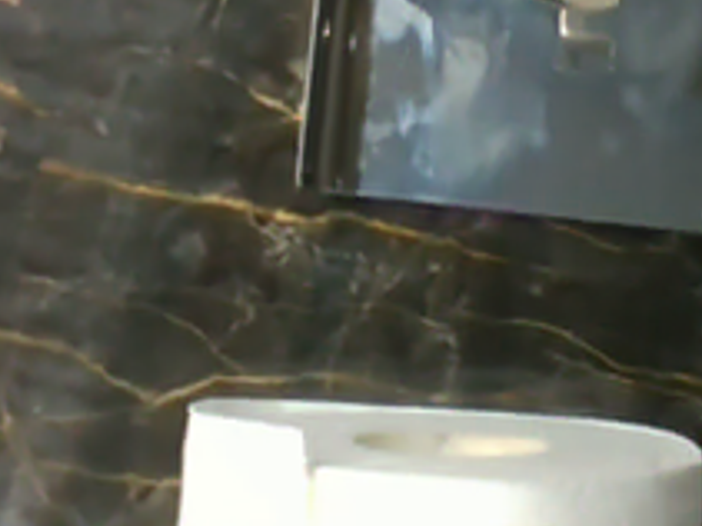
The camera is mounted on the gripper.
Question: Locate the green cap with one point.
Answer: No green cap in view, so I can't say.

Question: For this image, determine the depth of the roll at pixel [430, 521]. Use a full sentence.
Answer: The distance between the camera and the roll at pixel [430, 521] comes out to 0.257 m.

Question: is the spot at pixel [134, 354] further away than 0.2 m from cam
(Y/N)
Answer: Y

